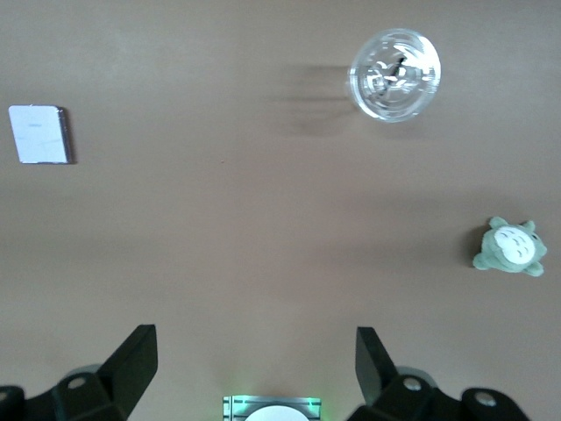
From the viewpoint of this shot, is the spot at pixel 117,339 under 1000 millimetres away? yes
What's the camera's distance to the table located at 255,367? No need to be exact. 648 millimetres
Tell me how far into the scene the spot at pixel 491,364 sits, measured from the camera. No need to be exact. 653 millimetres
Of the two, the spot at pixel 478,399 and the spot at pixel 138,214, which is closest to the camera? the spot at pixel 478,399
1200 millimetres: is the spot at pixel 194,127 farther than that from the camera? no
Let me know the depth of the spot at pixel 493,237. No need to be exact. 535 millimetres
